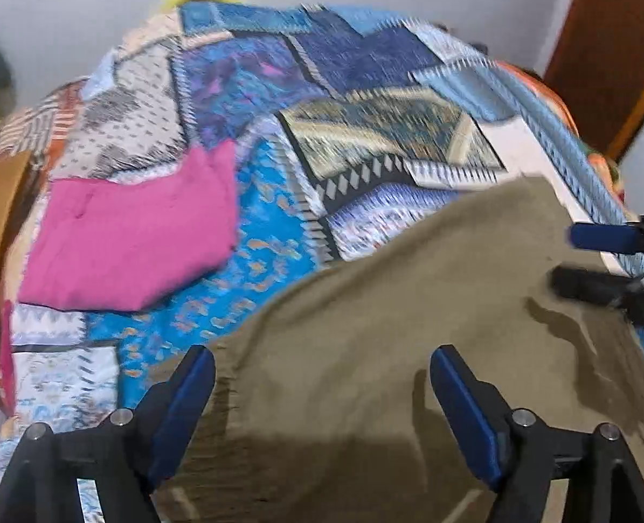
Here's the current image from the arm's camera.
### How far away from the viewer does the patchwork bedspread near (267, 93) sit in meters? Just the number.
0.422

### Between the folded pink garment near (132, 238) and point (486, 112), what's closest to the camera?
folded pink garment near (132, 238)

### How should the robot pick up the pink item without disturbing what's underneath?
Pinch its top layer gently and lift straight up.

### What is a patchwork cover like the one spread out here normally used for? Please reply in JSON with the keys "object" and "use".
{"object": "patchwork cover", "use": "covering a bed for warmth and decoration"}

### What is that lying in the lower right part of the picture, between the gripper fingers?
It is a large piece of olive-brown cloth, possibly a garment.

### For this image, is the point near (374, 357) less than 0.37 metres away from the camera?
Yep

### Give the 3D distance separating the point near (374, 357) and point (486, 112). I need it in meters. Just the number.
0.391

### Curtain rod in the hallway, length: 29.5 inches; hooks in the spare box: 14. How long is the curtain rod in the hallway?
29.5 inches

